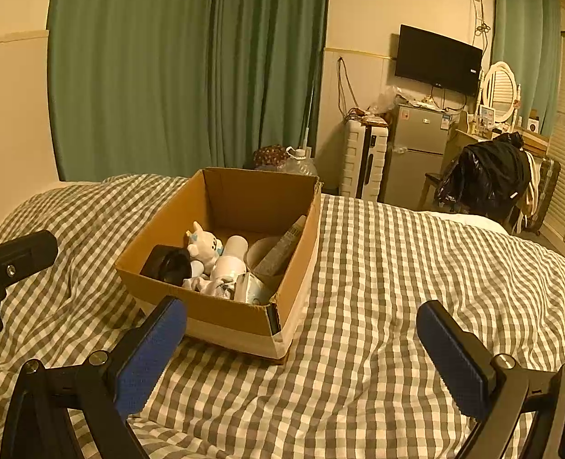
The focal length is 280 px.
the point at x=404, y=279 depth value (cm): 37
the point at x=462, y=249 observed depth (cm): 43
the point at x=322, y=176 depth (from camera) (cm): 232
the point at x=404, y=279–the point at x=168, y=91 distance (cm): 170
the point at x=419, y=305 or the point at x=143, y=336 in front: point at x=143, y=336
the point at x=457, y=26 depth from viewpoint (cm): 146
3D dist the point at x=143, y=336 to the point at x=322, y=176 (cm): 232
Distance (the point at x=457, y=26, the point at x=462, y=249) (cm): 221
